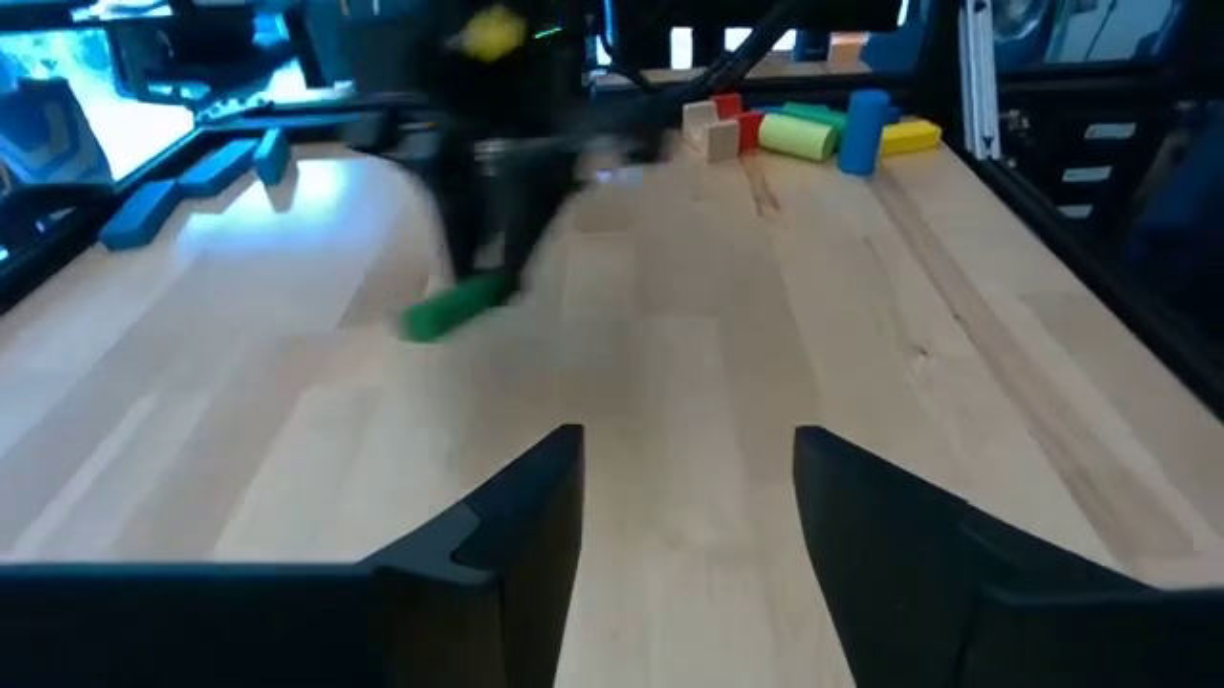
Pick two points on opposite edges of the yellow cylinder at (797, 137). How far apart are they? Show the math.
Physical size ~ 6.5 cm
Opposite edges: (760, 128), (834, 146)
Size in the image = sqrt((834 - 760)**2 + (146 - 128)**2) = 76 px
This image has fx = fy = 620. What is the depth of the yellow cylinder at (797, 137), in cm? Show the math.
Distance = focal length * physical size / size in the image = 620 * 6.5 / 76 = 53.0 cm
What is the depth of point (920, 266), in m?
0.398
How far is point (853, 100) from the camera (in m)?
0.477
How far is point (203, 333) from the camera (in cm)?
38.0
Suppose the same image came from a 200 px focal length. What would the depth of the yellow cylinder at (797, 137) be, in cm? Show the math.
Distance = focal length * physical size / size in the image = 200 * 6.5 / 76 = 17.1 cm
